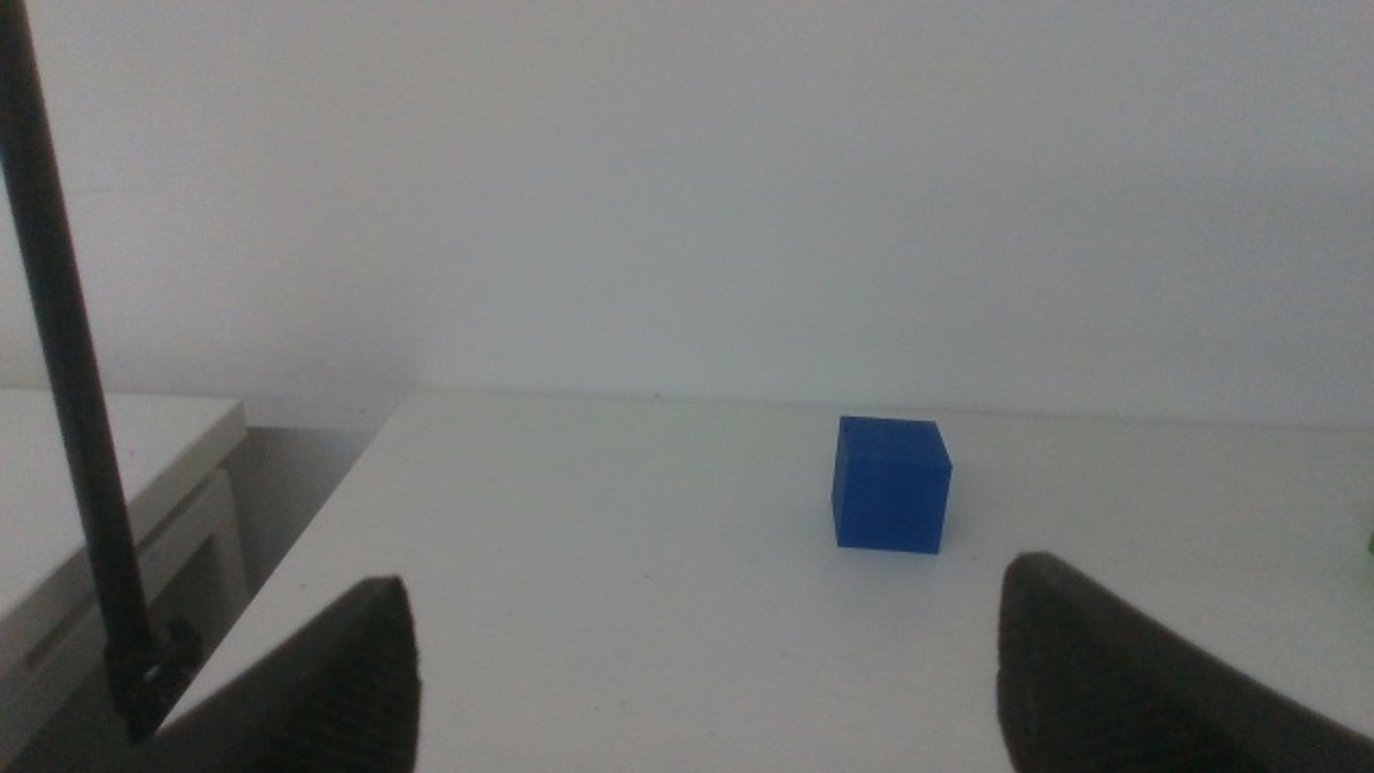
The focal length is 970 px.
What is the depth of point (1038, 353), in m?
0.641
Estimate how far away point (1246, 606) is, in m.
0.463
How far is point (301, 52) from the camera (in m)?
0.586
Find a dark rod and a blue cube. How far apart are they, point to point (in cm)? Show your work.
Dark rod: pixel (26, 140), depth ~ 38.1 cm
Blue cube: pixel (894, 469), depth ~ 47.8 cm
Gap across the image ~ 38.5 cm
Depth gap = 47.8 - 38.1 = 9.7 cm
Straight-line distance = sqrt(gap across the image**2 + depth gap**2) = sqrt(38.5**2 + 9.7**2) = 39.7 cm
